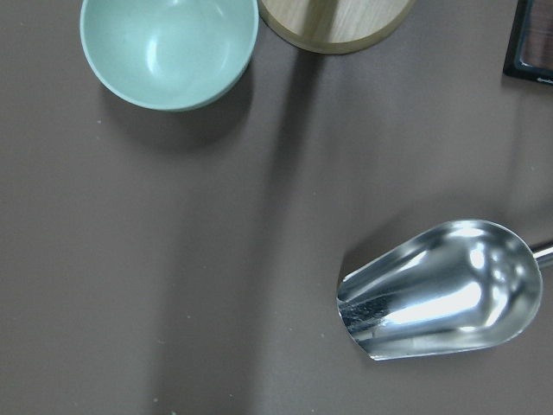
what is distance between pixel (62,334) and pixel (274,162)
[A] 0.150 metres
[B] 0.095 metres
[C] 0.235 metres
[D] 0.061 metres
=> [C]
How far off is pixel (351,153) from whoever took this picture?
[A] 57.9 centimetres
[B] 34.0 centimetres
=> [B]
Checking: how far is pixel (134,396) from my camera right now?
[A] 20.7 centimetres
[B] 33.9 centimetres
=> [B]
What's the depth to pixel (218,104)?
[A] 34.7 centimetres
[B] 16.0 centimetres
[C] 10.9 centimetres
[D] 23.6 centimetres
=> [A]
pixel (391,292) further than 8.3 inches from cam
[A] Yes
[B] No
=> [A]
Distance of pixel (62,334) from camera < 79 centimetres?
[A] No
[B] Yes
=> [B]
